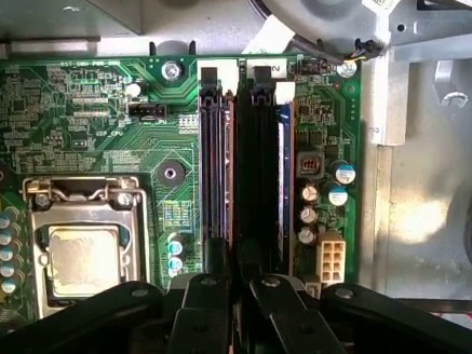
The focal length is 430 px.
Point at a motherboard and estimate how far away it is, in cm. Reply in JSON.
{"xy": [21, 187], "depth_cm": 18.5}
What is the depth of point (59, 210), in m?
0.18
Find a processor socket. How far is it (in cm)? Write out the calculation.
Position in the image: (88, 220)
Opposite edges: (33, 248), (146, 234)
Apparent span = sqrt((146 - 33)**2 + (248 - 234)**2) = 114 px
Actual span ~ 5.0 cm
Distance = focal length * actual span / apparent span = 430 * 5.0 / 114 = 18.9 cm
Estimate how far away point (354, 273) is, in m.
0.20
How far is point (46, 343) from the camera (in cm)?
8.7
